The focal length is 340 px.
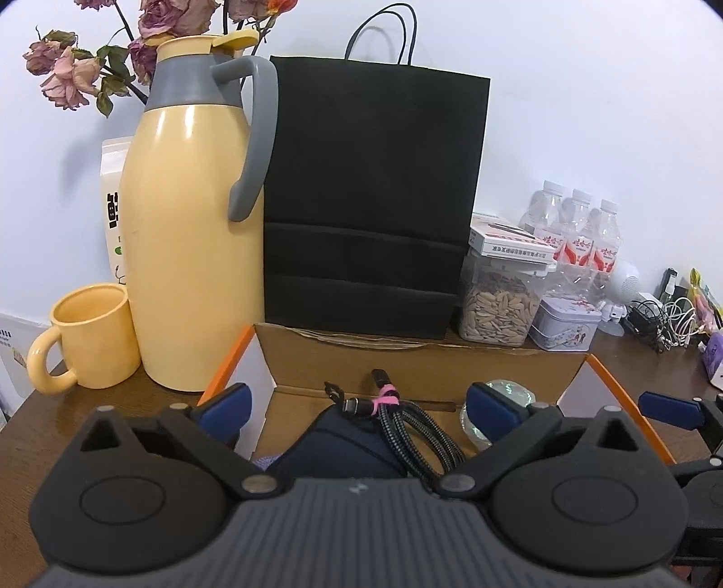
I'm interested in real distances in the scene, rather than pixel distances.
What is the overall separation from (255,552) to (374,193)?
0.36 meters

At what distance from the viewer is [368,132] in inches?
13.31

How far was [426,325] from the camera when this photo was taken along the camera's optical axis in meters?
0.42

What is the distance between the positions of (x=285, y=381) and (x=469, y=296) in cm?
24.7

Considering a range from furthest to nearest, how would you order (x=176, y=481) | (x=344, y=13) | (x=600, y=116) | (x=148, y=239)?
(x=600, y=116), (x=344, y=13), (x=148, y=239), (x=176, y=481)

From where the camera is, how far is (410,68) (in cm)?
30.6

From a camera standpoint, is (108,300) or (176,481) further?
(108,300)

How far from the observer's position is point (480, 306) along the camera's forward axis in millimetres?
405

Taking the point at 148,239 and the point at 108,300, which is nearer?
the point at 148,239

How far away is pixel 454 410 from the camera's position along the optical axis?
0.987 feet

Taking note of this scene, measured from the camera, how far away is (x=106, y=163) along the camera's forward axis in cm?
27.1

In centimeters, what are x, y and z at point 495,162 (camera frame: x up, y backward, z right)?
(21.0, -45.0, 20.5)

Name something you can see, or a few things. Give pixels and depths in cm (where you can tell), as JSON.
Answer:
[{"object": "braided cable", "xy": [402, 432]}, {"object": "navy pouch", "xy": [339, 446], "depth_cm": 18.0}, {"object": "cardboard box", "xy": [420, 358], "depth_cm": 28.3}]

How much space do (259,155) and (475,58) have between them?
390 millimetres

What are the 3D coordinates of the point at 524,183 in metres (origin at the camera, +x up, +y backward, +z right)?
(0.185, -0.462, 0.260)

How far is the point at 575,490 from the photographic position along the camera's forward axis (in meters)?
0.05

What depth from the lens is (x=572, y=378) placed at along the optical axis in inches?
11.64

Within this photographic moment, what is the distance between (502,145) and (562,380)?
1.136ft
